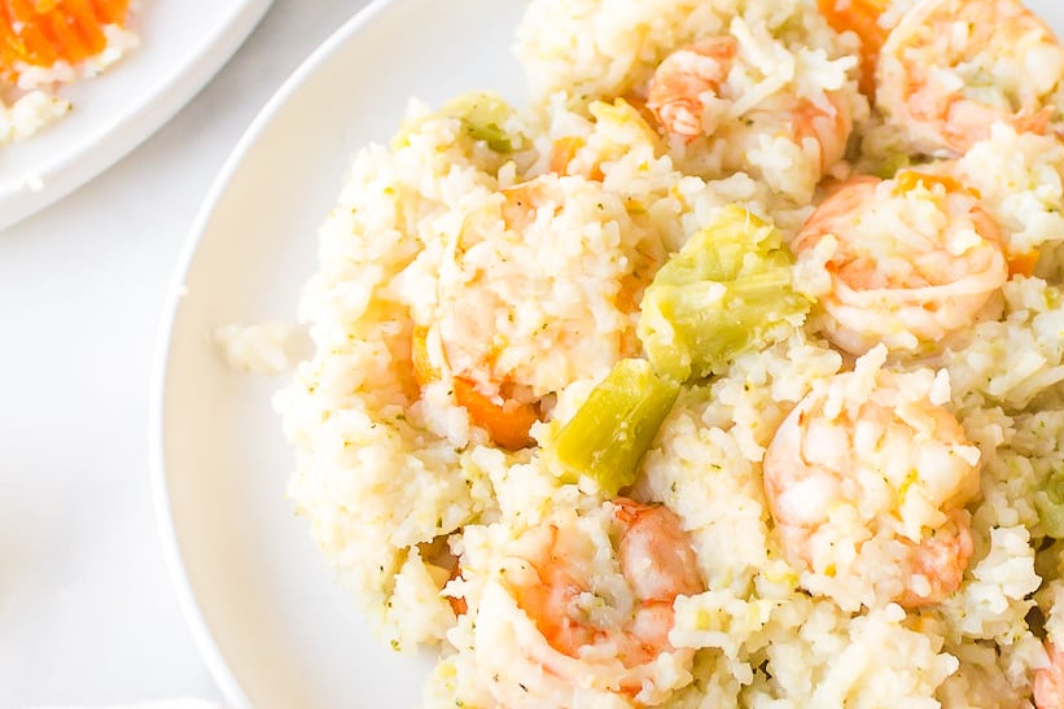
Question: depth of the shrimp at (522, 306)
Report lengths in inches.
Answer: 23.0 inches

Question: please estimate depth for the celery piece at (719, 297)
Report lengths in inches.
Answer: 23.0 inches

Question: From where this photo was taken, how far away is the rice at (752, 528), in inches?
Answer: 22.5 inches

Question: What's the range from the camera to the surface at (38, 379), in inches?
Answer: 25.7 inches

Question: Range to the surface at (1006, 314), in inches?
Answer: 23.5 inches

Question: Estimate the camera's range to the surface at (726, 582). Report lengths in inches.
Answer: 22.6 inches

Question: Looking at this photo, what's the depth of the surface at (376, 568), in inches?
Answer: 23.2 inches

